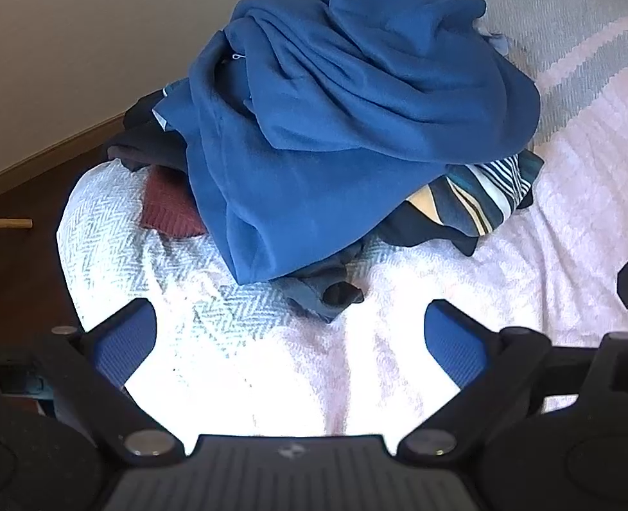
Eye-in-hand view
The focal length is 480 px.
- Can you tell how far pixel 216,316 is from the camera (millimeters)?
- 449 millimeters.
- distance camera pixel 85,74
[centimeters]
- 111.8 centimeters.
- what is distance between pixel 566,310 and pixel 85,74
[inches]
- 48.4 inches.
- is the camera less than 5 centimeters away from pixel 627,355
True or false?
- False.
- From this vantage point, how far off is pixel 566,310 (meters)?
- 0.448 meters.
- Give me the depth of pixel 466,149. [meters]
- 0.412 meters.
